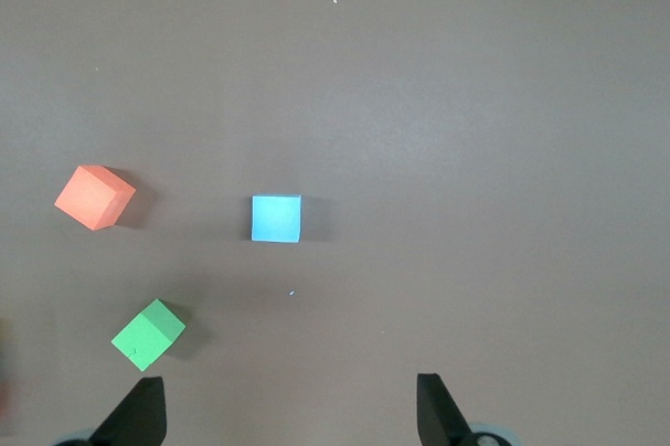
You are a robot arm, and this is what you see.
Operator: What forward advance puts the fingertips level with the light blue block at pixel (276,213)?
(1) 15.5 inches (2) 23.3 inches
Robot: 1
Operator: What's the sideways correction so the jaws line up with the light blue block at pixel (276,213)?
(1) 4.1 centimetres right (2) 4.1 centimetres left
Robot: 2
